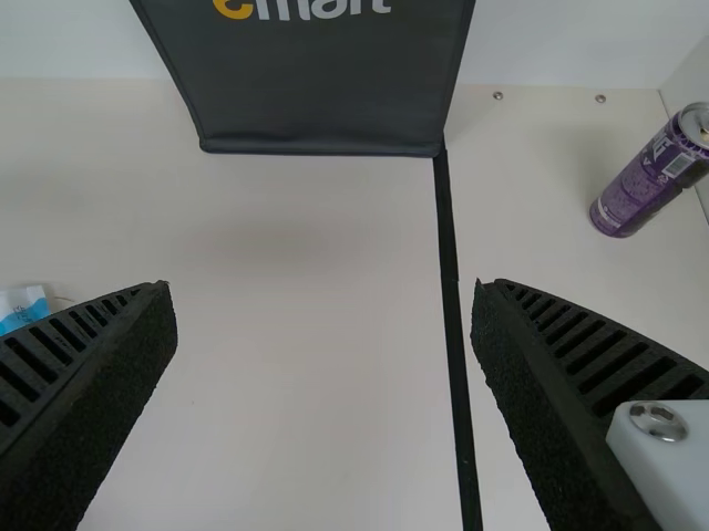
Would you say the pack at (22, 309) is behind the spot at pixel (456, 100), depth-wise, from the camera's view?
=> No.
